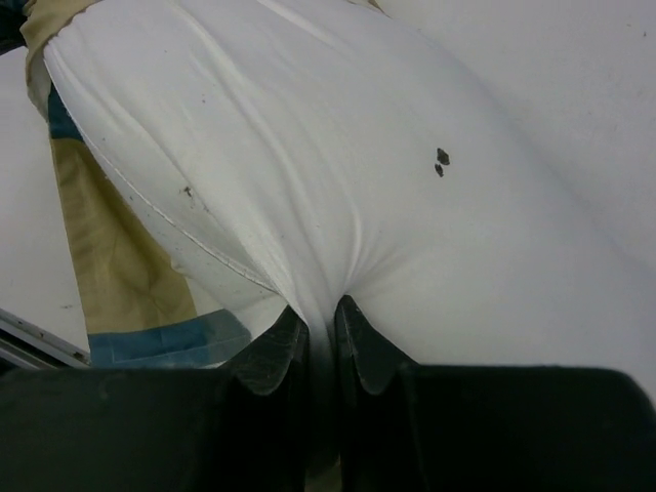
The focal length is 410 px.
With the point at <314, 298> as zero, what's the depth of the point at <592, 149>? Give it in cm. Return JSON.
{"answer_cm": 26.5}
From the viewpoint of this shot, is the point at <47, 159> under 90 cm away? Return JSON.
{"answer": true}
the depth at the point at <75, 434>? Give it in cm. Return JSON.
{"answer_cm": 3.0}
Which object lies further away from the lens, the point at <210, 412> or the point at <510, 71>? Return JSON.
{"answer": "point at <510, 71>"}
How far is the point at <47, 159> away from the point at <314, 298>? Give it in cm. Return JSON.
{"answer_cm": 57.1}
Checking: how far is the point at <633, 243> from my camera right now? Give it in cm. Return JSON.
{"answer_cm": 37.4}
